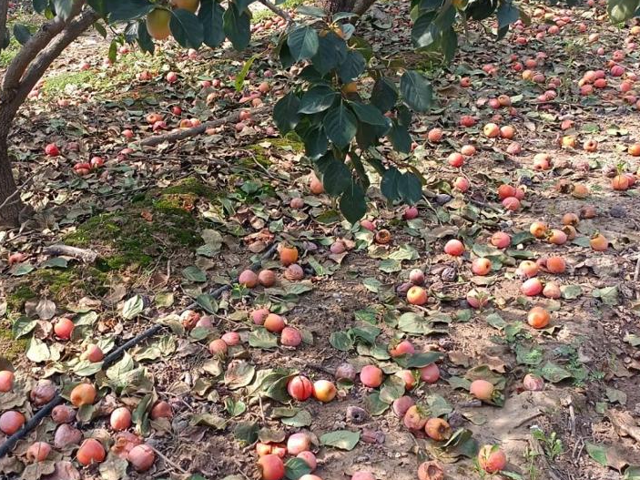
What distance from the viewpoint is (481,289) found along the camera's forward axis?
9.74 feet

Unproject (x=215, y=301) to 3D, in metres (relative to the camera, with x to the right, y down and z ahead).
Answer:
(-0.45, 0.26, 2.69)

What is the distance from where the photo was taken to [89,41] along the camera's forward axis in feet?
20.7

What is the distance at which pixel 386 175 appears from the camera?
2.12m

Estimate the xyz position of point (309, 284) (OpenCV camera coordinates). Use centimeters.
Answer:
(-6, 20, 288)

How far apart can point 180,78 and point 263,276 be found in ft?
9.11

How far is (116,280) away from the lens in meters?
2.70

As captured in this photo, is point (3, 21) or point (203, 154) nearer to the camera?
point (3, 21)

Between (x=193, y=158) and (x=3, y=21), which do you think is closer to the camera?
(x=3, y=21)

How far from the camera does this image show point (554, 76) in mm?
5170

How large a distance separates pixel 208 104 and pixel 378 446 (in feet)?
9.99

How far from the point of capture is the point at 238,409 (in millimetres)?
2255

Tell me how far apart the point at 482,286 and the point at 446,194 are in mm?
793

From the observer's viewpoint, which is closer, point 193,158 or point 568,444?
point 568,444

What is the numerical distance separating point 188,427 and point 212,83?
328 cm

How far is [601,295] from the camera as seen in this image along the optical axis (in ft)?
9.55

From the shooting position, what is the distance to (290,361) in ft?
8.13

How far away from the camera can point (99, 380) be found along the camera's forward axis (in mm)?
2262

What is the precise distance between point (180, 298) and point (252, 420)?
27.8 inches

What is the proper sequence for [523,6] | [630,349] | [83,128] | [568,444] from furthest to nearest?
[523,6]
[83,128]
[630,349]
[568,444]

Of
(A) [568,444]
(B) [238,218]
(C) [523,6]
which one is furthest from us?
(C) [523,6]

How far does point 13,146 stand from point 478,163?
288 cm

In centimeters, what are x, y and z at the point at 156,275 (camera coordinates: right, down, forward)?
(-72, 16, 275)
